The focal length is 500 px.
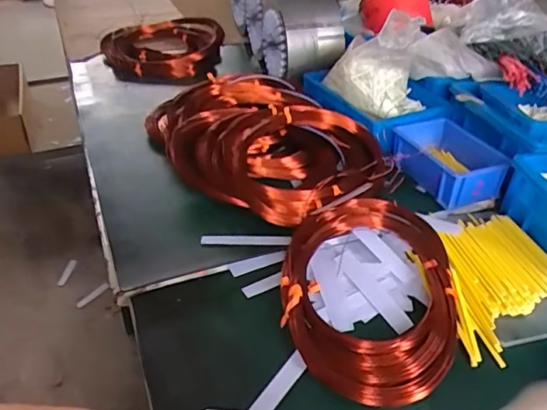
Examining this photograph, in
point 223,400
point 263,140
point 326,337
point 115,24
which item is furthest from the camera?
point 115,24

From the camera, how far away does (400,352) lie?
0.447 meters

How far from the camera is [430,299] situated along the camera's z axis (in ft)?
1.605

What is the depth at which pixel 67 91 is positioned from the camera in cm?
213.6

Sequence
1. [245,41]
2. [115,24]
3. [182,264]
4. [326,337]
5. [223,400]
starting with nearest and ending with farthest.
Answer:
[223,400], [326,337], [182,264], [245,41], [115,24]

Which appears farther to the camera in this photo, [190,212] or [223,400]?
[190,212]

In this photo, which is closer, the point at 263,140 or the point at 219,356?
the point at 219,356

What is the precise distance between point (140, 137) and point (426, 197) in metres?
0.450

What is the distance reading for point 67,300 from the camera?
1572 millimetres

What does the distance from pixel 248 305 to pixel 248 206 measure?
0.504 ft

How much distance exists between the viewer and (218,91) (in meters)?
0.742

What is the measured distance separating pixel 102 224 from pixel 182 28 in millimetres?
625

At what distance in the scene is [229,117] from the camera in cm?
69.0

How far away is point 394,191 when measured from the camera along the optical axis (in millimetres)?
654

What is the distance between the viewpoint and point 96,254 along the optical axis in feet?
5.675

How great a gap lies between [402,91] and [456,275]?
0.337m

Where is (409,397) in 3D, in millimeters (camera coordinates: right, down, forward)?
(114, 162, 413)

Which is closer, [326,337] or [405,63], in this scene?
[326,337]

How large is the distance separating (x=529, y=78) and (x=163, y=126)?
545mm

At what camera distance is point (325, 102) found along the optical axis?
0.808m

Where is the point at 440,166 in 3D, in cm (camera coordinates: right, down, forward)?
(20.4, -4.7, 60.1)

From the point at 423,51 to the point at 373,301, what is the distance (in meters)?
0.451

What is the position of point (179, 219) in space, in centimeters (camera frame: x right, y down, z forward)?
(-11.7, 1.8, 62.0)
